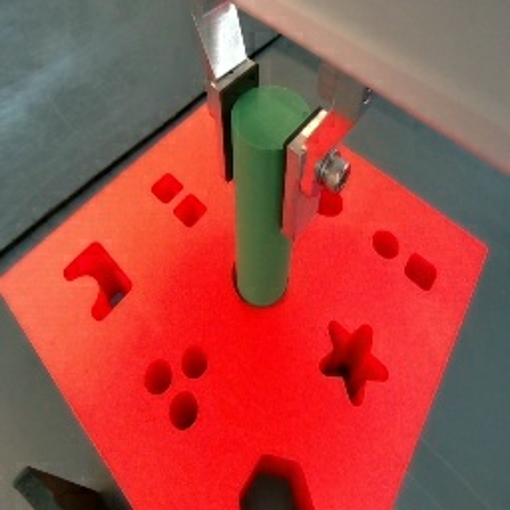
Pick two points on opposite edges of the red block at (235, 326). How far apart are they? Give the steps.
Actual size ≈ 24.3 cm
Opposite edges: (32, 252), (431, 399)
Apparent size = √((431 - 32)² + (399 - 252)²) = 425 px
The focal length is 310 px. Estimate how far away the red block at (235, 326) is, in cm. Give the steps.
Distance from the camera = focal length × actual size / apparent size = 310 × 24.3 / 425 = 17.7 cm
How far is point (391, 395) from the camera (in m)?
0.16
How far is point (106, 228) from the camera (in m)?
0.21
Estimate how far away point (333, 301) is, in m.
0.19
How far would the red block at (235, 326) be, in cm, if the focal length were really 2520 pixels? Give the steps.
Distance from the camera = focal length × actual size / apparent size = 2520 × 24.3 / 425 = 144.1 cm
